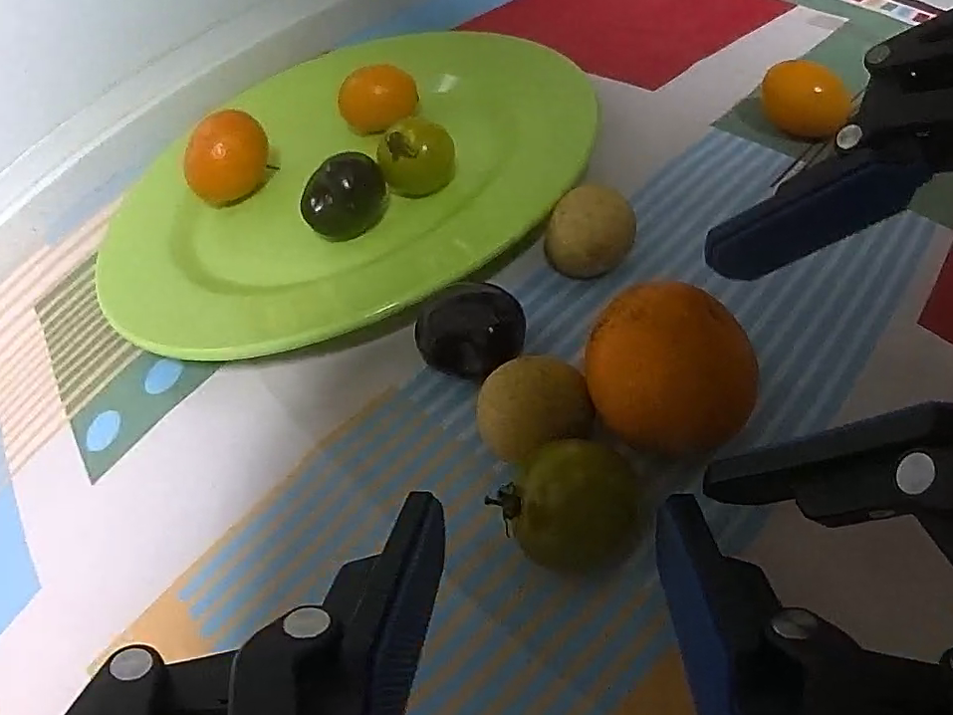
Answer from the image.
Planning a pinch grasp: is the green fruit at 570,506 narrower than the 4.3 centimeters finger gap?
yep

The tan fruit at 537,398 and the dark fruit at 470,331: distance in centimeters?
3.0 centimeters

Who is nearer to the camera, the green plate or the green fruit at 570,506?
the green fruit

